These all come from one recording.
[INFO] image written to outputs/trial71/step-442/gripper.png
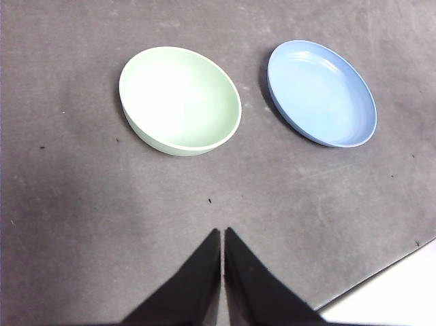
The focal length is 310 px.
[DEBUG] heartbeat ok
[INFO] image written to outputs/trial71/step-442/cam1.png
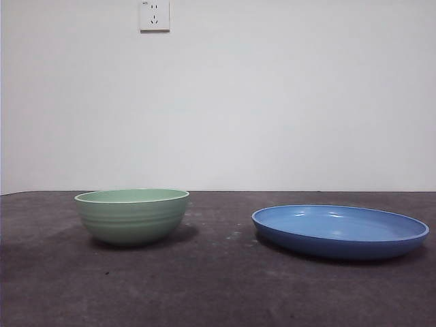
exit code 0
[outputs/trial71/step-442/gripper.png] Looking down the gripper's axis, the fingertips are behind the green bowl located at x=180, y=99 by 11in.
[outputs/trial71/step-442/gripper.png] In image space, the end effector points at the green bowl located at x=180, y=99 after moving up.
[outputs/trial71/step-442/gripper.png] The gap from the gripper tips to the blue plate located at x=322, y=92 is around 18in.
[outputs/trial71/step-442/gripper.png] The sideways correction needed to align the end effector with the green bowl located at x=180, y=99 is 2in to the left.
